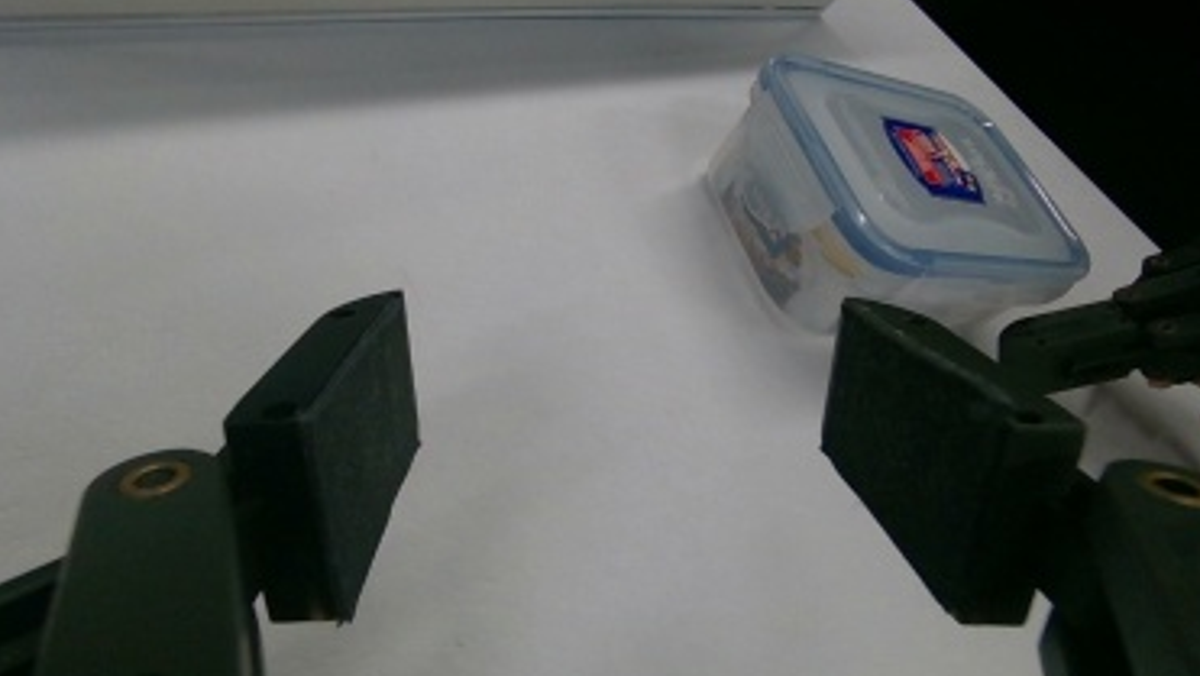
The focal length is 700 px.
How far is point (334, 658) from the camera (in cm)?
13.2
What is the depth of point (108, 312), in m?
0.149
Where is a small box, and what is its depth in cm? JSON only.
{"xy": [891, 182], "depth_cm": 22.0}
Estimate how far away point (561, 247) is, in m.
0.217
